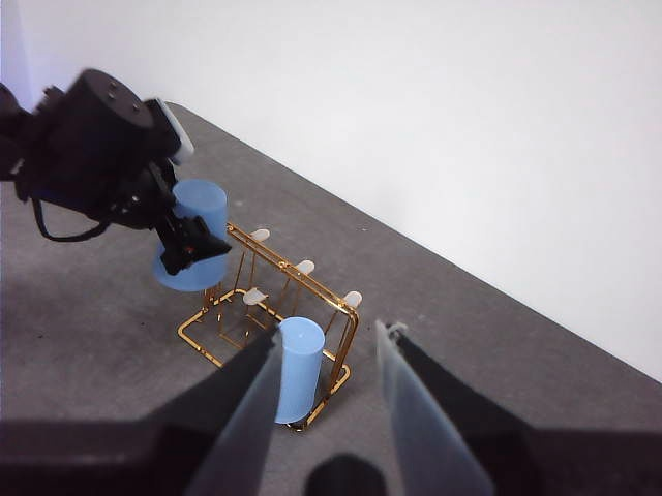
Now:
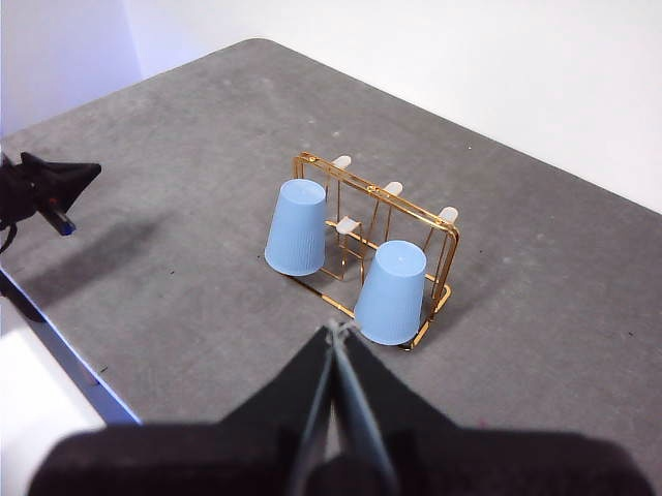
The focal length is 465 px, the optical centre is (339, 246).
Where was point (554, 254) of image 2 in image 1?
[433, 335]
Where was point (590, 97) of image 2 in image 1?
[466, 197]
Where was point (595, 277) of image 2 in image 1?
[467, 358]
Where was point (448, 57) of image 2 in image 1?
[349, 147]
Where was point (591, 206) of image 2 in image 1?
[465, 292]
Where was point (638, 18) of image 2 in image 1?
[506, 137]
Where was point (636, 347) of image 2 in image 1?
hidden
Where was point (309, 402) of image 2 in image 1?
on the gripper
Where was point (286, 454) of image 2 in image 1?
on the gripper
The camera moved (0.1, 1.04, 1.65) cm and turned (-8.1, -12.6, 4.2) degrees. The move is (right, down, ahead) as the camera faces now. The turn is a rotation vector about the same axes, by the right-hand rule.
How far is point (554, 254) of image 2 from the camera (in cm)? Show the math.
In image 1: (433, 335)
Lens distortion: small
With the camera's turn undone = (433, 335) rotated by (8.1, 12.6, -4.2) degrees = (548, 261)
Parallax in y = 261 - 254 = 7 px, too small to triangulate
Depth ~ 71.2 cm
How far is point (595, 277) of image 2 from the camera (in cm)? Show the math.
In image 1: (467, 358)
Lens distortion: small
With the camera's turn undone = (467, 358) rotated by (8.1, 12.6, -4.2) degrees = (588, 283)
Parallax in x = 588 - 595 = -7 px, too small to triangulate
Depth ~ 68.6 cm
